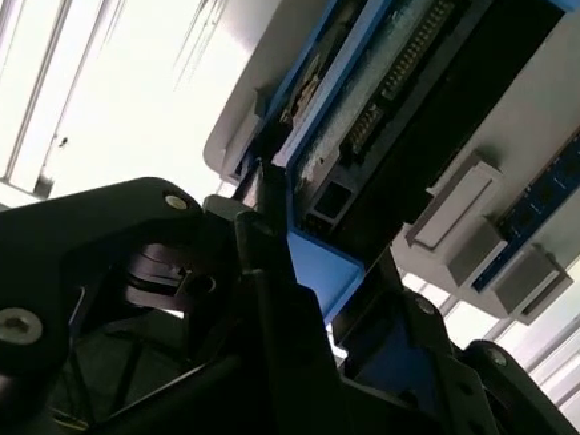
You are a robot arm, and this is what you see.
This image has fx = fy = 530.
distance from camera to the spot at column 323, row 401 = 7.2 cm
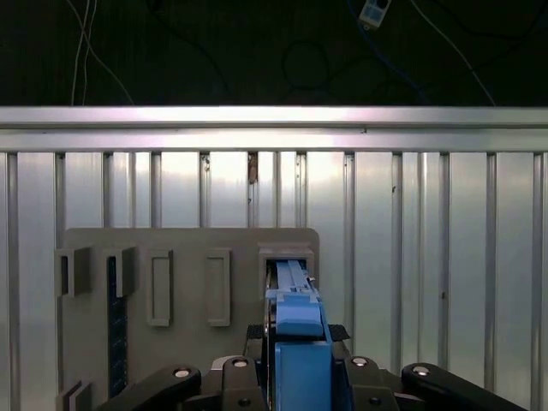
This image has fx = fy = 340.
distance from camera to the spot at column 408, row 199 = 28.2 cm
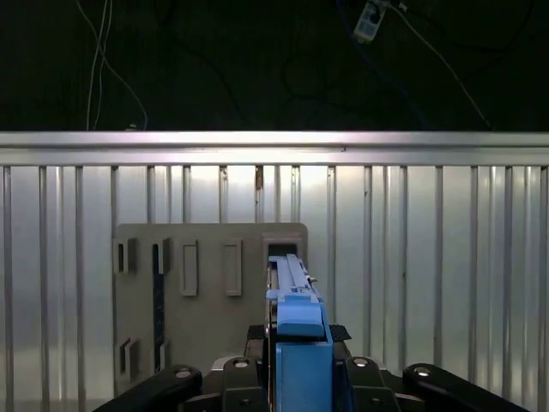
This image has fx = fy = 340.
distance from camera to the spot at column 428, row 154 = 37.3 cm
